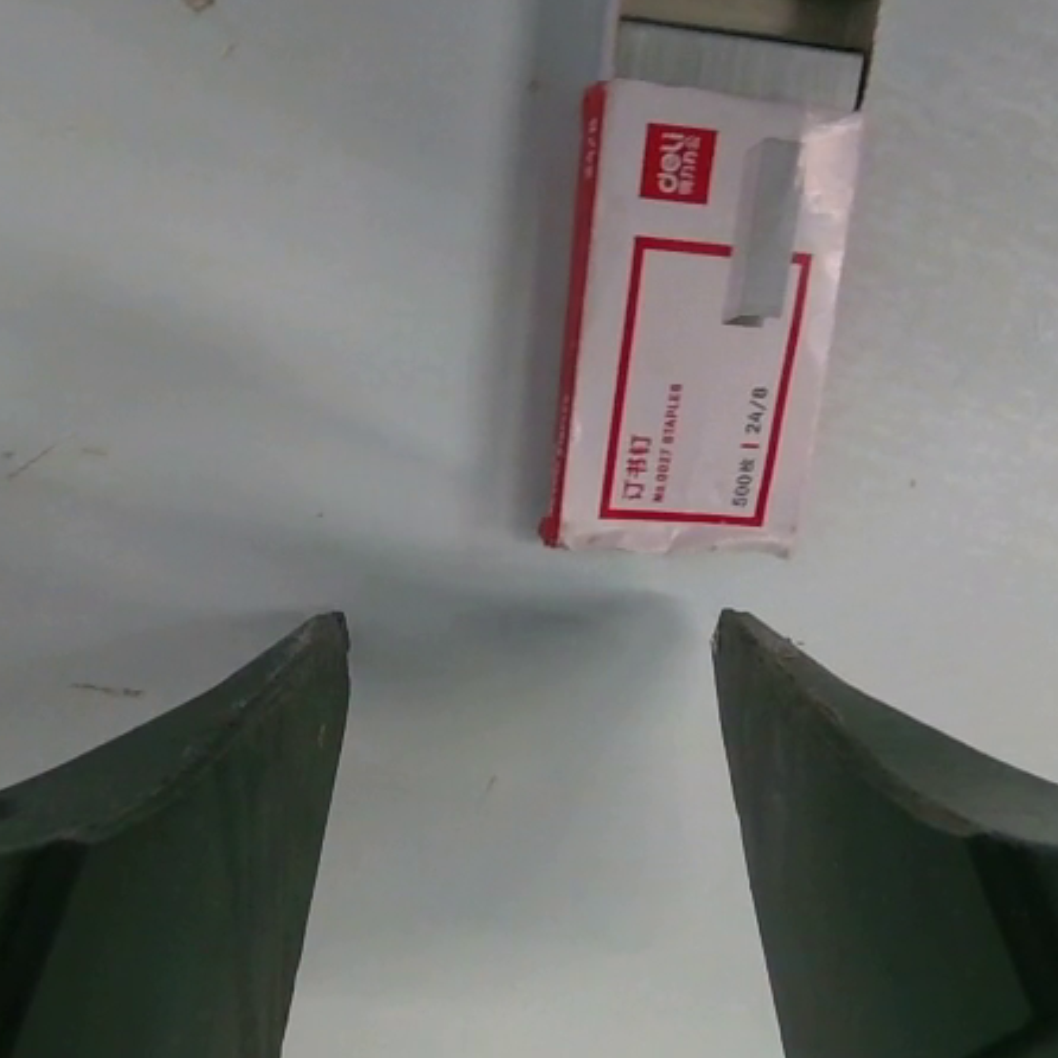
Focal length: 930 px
From the image, the width of the box located at (712,195) is estimated at 4.0 centimeters.
From one end to the other, the box located at (712,195) is roughly 6.7 centimeters.
